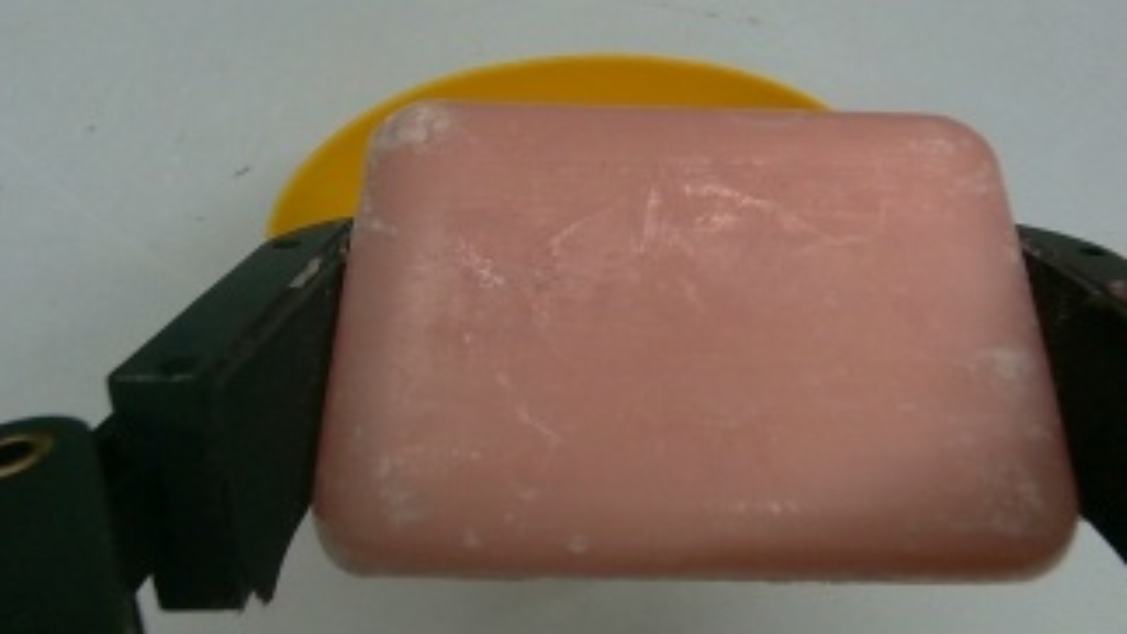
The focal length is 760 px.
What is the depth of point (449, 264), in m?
0.078
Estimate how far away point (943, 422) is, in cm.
7.4
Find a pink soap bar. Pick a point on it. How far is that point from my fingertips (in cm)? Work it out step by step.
Where the fingertips would meet: at (667, 261), depth ≈ 11.2 cm
Pink soap bar: at (687, 373), depth ≈ 7.4 cm
Forward = object depth - fingertip depth = 7.4 - 11.2 = -3.8 cm
Right of the fingertips ≈ -0.2 cm
Down from the fingertips ≈ 0.9 cm
Total distance = sqrt(forward^2 + right^2 + down^2) = sqrt((-3.8)^2 + (-0.2)^2 + 0.9^2) = 3.9 cm
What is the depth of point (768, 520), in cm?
7.0
